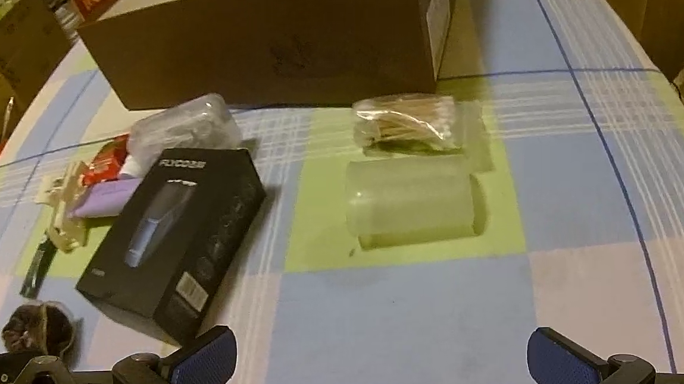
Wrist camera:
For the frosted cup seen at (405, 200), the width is 7.2 centimeters.
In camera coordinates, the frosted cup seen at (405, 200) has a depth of 25.4 centimeters.
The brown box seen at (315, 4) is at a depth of 27.3 centimeters.
